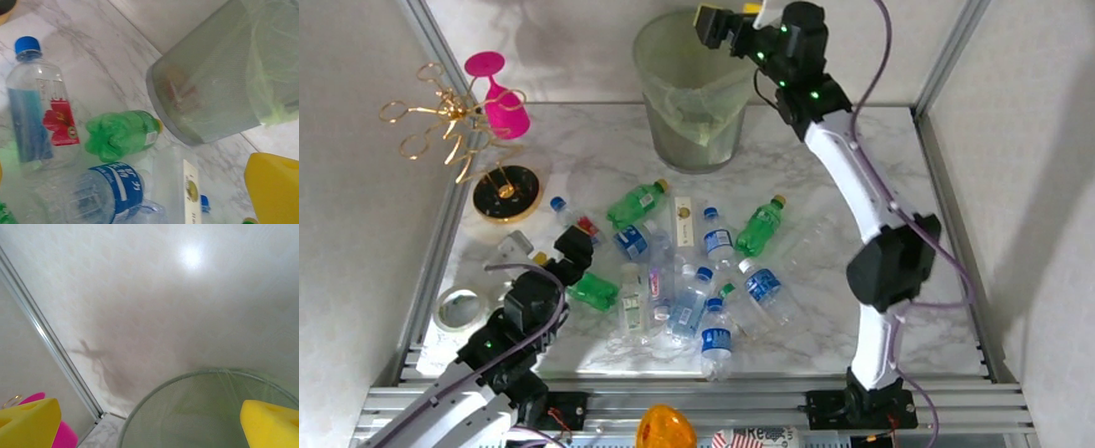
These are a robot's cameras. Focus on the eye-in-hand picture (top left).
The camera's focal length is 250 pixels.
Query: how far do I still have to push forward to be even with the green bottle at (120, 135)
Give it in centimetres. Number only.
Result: 16.0
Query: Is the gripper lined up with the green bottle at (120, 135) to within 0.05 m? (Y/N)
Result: N
